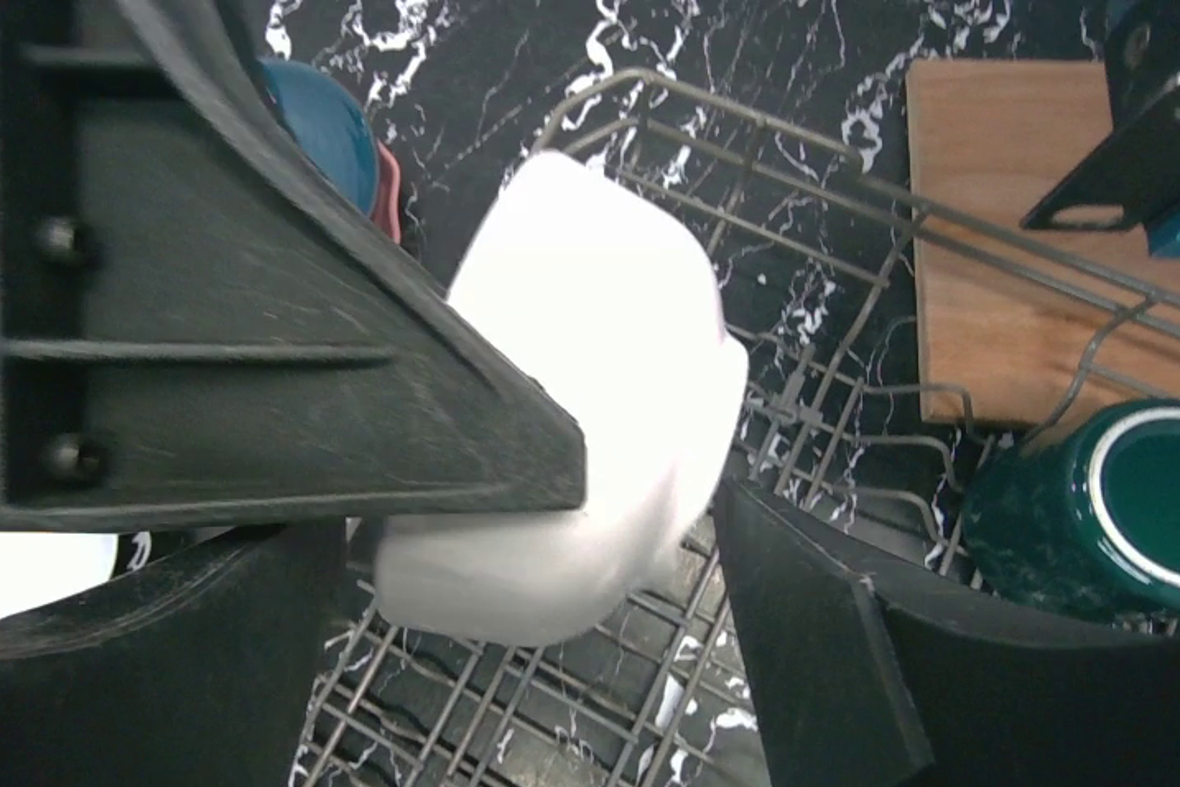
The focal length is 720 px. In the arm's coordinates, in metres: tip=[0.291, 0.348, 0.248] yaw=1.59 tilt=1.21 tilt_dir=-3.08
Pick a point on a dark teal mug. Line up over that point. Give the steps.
Dark teal mug: pixel (1100, 514)
Spot straight below the gripper: (532, 493)
Gap right in the image: about 0.196 m
Gap up in the image: about 0.013 m (as if seen from straight overhead; perspective puts the point's pixel below the landing spot)
Image right, in the arm's axes = (cos(yaw), sin(yaw)) = (cos(1.59), sin(1.59)) = (-0.019, 1.000)
Image up, in the arm's axes = (-sin(yaw), cos(yaw)) = (-1.000, -0.019)
Move = gap right * image right + gap up * image up = 0.196 * (-0.019, 1.000) + 0.013 * (-1.000, -0.019) = (-0.017, 0.196) m
New position = tip + move = (0.291, 0.348) + (-0.017, 0.196) = (0.274, 0.544) m
Length of the move = sqrt((-0.017)^2 + 0.196^2) = 0.197 m
Lined up to begin with (within 0.02 m)? 0.197 >= 0.02, so no
